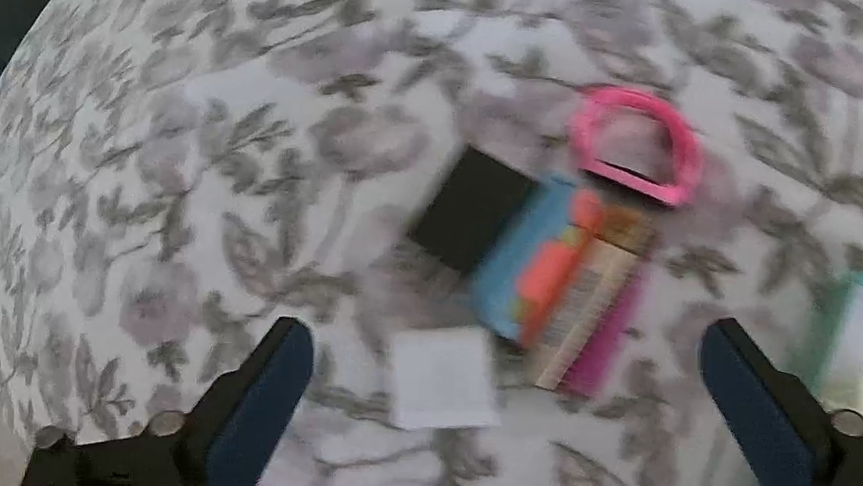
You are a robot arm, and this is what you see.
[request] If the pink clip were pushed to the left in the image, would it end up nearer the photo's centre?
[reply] yes
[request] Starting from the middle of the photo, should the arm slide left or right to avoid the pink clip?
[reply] left
